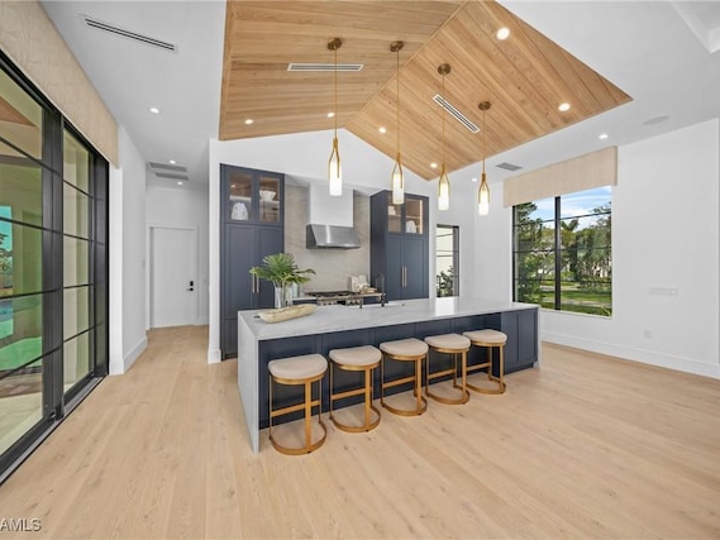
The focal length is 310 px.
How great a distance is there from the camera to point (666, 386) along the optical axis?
11.3 ft

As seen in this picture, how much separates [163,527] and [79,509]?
1.79 ft

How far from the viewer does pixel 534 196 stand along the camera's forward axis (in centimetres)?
558

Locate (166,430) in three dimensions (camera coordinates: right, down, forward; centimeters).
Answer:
(-155, 129, 247)

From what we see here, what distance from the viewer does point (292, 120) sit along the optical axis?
4383 mm

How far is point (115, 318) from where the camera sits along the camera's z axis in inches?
149

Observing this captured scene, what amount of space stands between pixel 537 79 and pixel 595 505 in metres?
3.78

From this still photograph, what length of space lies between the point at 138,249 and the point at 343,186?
3.35 meters

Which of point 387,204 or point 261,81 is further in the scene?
point 387,204

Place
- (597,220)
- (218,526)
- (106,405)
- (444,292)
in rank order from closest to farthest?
(218,526)
(106,405)
(597,220)
(444,292)

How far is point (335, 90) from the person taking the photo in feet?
12.6

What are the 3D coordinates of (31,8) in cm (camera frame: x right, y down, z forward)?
(-211, -168, 197)

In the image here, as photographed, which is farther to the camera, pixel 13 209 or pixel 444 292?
pixel 444 292

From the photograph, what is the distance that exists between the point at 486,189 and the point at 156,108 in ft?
12.4

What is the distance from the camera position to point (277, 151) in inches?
188

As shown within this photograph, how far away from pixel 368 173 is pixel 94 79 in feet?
12.4

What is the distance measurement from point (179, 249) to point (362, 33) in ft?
19.2

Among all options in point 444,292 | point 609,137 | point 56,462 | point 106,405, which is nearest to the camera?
point 56,462

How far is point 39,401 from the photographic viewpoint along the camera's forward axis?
95.6 inches

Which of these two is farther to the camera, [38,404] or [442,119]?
[442,119]

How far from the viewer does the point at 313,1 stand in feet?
7.84

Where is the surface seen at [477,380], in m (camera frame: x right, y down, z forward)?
(1.36, 1.28, 3.61)

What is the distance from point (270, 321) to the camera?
101 inches
